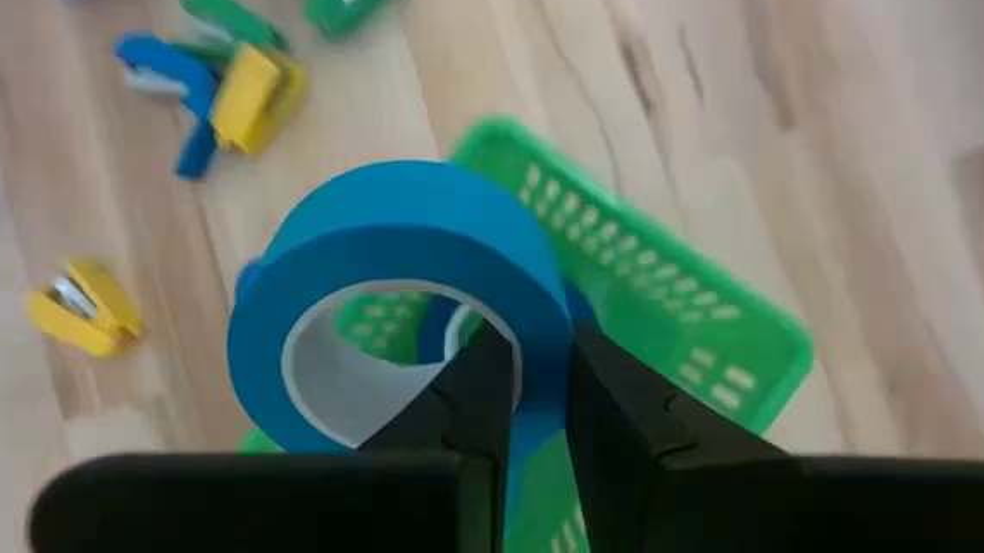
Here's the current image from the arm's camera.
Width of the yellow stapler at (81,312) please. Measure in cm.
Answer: 3.6 cm.
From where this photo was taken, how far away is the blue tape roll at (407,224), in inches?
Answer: 3.4 in.
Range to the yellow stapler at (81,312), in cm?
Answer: 20.8 cm.
